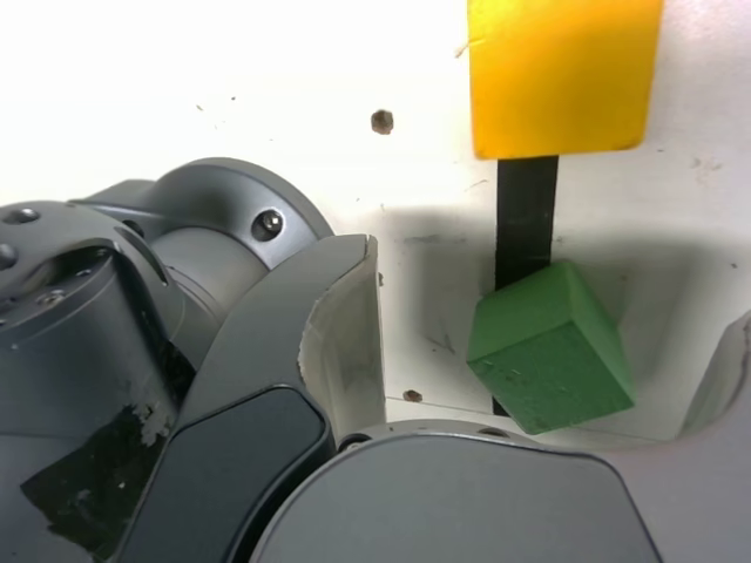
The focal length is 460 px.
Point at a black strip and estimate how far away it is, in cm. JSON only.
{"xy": [525, 222], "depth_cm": 16.8}
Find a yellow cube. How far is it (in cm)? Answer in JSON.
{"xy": [562, 72], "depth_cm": 10.5}
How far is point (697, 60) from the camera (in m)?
0.128
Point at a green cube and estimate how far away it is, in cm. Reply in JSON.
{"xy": [553, 347], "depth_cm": 14.4}
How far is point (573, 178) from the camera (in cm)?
15.5
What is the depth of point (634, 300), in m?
0.171
